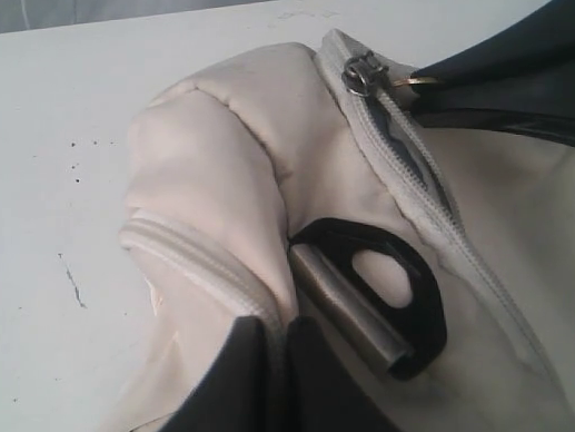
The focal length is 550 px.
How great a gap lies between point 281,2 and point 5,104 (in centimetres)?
28.9

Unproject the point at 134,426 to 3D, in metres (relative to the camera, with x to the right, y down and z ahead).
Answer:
(-0.075, 0.102, 0.267)

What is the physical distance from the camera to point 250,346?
0.099 meters

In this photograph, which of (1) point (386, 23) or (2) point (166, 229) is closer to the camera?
(2) point (166, 229)

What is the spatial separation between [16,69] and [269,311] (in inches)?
15.21

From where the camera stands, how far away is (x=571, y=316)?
13.89 inches

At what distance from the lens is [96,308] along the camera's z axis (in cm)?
31.1

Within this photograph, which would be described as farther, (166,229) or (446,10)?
(446,10)

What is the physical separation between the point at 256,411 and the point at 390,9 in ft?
1.888

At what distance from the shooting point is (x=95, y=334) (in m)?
0.302

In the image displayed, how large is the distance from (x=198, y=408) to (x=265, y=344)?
24mm

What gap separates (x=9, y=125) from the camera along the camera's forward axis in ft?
1.254

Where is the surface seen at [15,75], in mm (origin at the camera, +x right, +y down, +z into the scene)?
(-208, -107, 414)

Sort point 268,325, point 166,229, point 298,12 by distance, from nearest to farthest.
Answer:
1. point 268,325
2. point 166,229
3. point 298,12

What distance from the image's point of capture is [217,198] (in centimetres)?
14.0

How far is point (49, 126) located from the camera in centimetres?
38.9

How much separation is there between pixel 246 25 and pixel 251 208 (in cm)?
41.8

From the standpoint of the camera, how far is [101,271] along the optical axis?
12.82 inches

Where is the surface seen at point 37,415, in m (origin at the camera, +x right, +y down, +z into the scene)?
(-0.124, 0.099, 0.271)

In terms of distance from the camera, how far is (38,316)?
0.301 meters

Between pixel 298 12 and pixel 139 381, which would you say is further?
pixel 298 12

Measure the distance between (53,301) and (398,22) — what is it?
44.1 centimetres

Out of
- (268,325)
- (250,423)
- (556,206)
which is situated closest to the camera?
(250,423)
